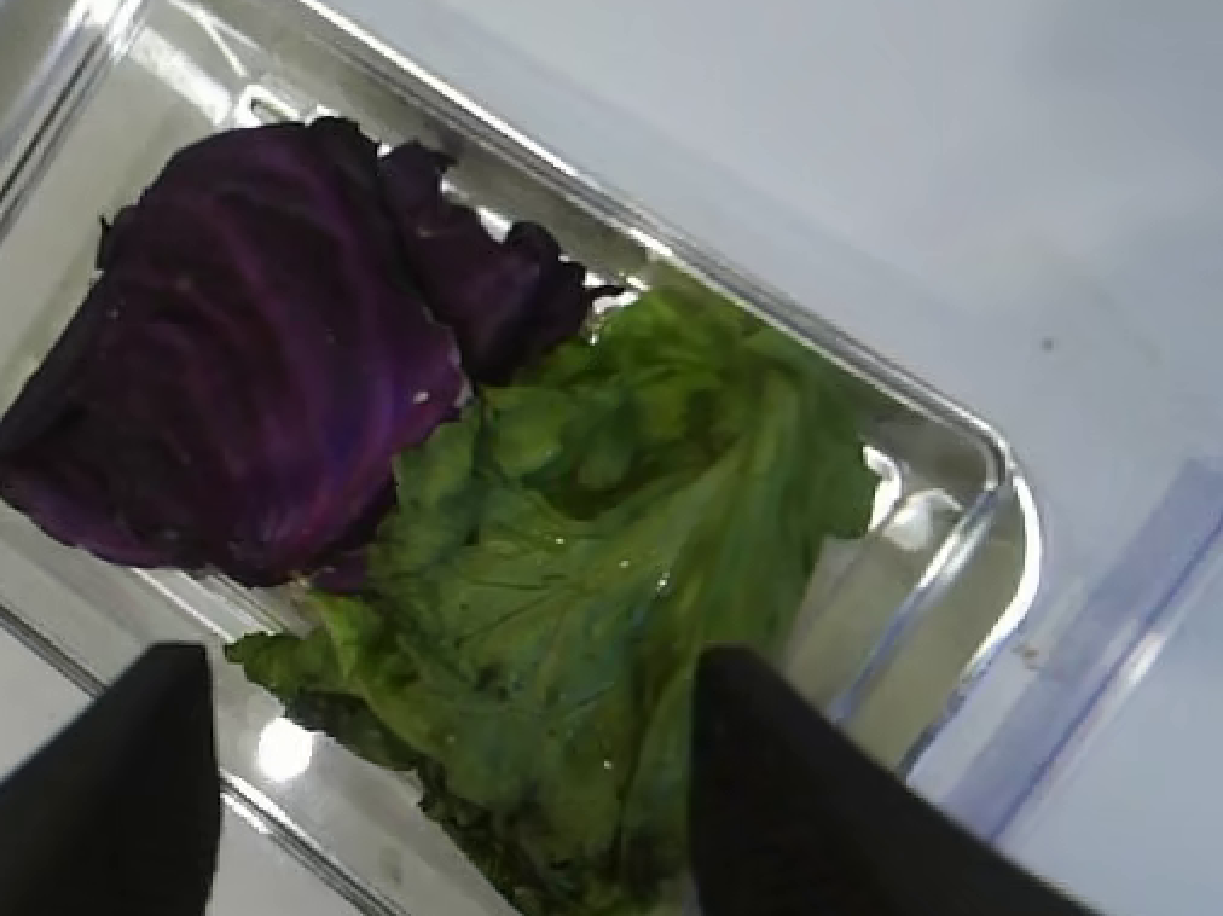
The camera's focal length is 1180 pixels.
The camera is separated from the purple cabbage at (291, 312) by 23.6 cm.
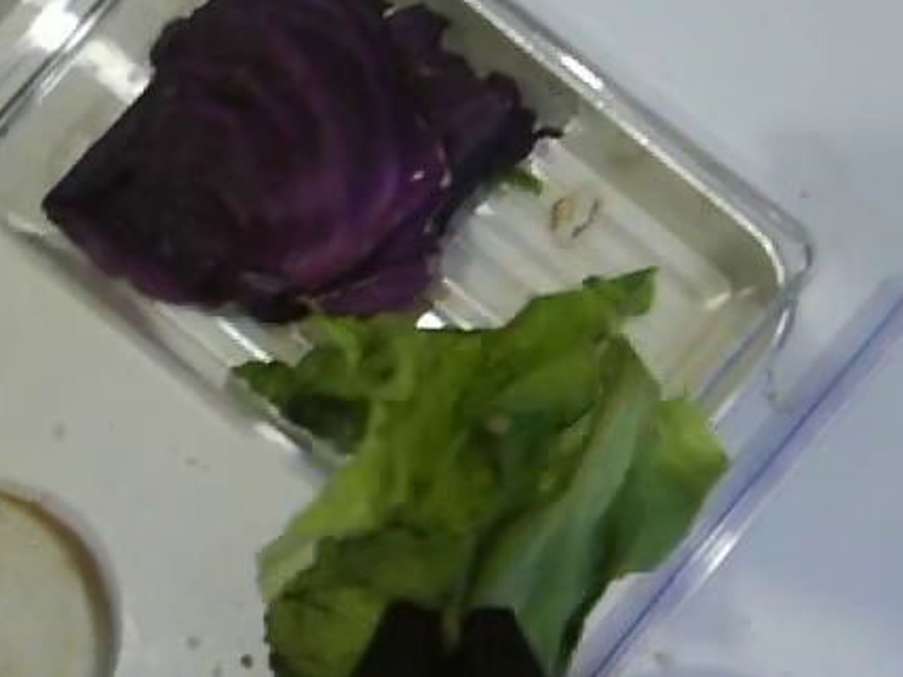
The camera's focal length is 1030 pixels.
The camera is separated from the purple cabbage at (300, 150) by 28.0 cm.
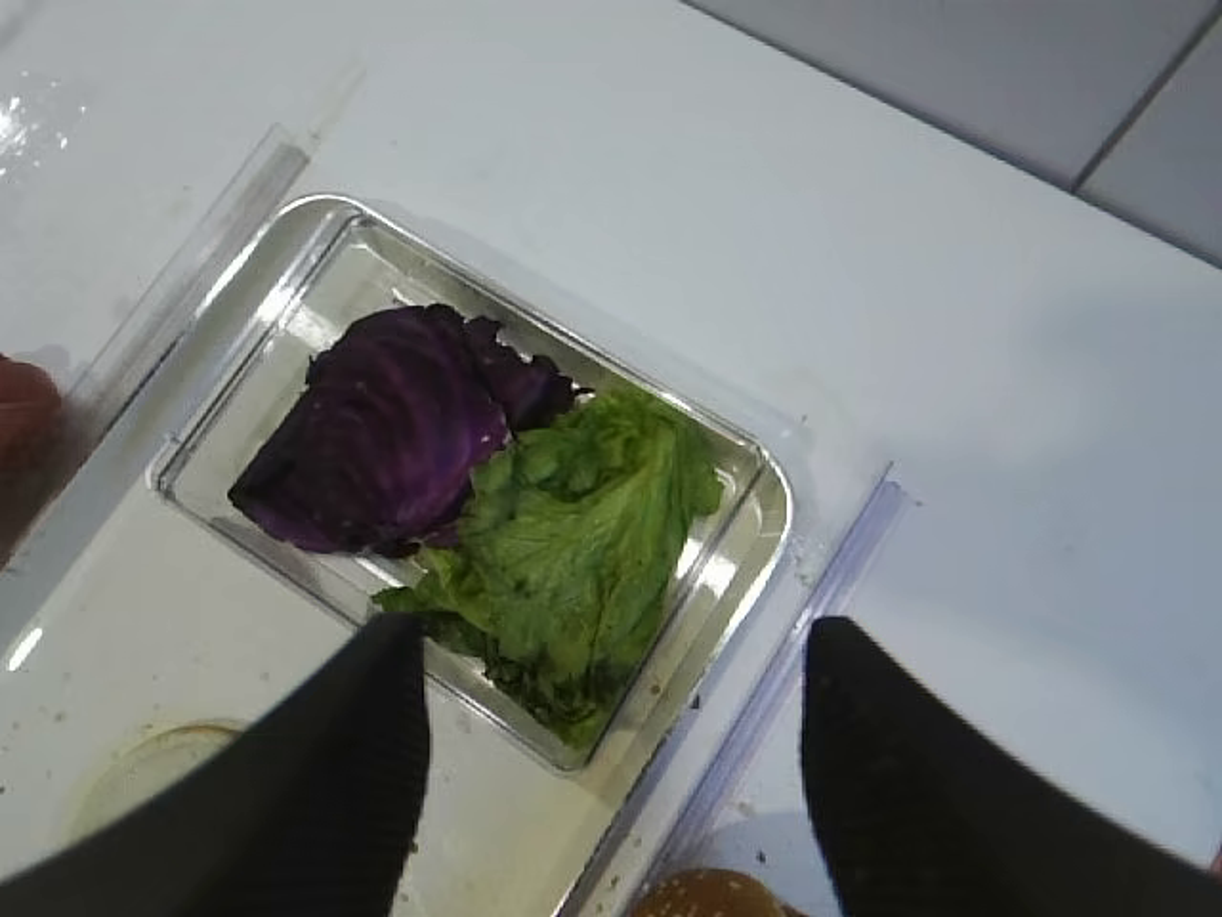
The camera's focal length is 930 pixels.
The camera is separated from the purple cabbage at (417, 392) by 35.8 cm.
